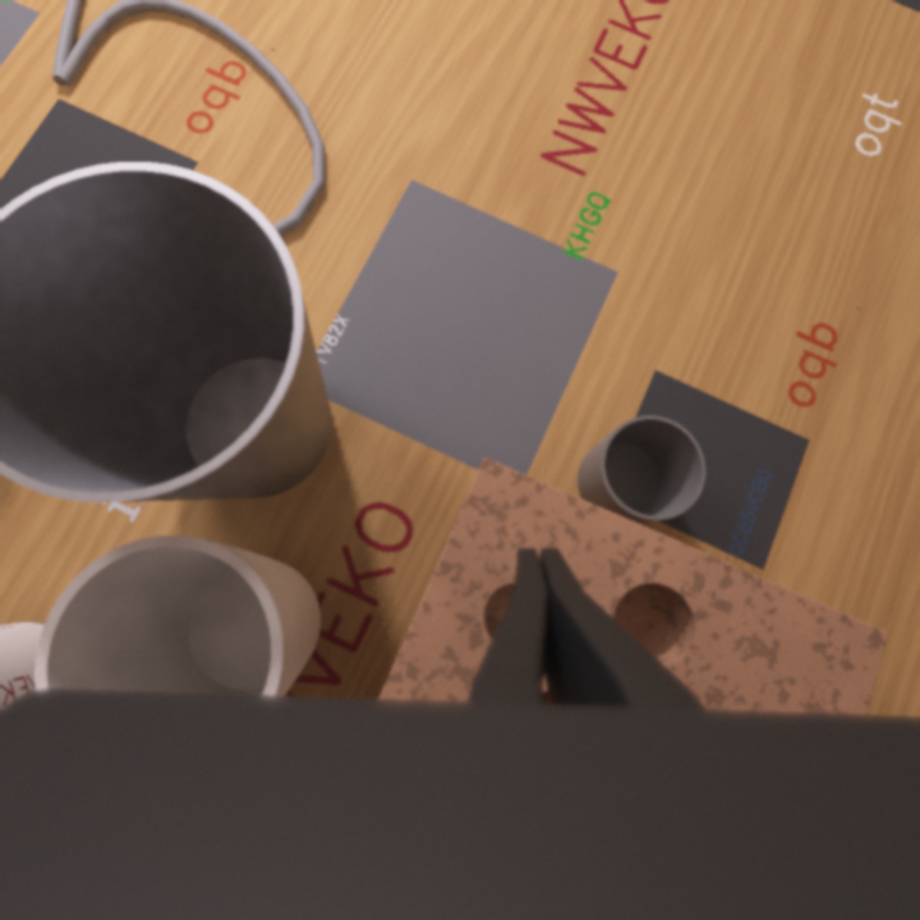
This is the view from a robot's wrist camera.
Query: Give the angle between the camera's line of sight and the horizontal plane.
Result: Around 80 degrees.
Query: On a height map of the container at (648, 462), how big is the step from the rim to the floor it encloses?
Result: Around 1.4 in.
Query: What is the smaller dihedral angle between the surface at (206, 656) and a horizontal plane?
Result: Around 1 degree.
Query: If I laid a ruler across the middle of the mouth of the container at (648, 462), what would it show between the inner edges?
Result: Around 1.4 in.
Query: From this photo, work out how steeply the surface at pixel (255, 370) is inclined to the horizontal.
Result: Around 0 degrees.
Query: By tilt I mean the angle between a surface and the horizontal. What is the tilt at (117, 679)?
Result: Around 86 degrees.
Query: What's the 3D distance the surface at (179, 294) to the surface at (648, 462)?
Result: Around 7.6 in.
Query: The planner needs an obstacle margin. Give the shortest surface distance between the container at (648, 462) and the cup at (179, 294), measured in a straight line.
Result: Around 4.0 in.
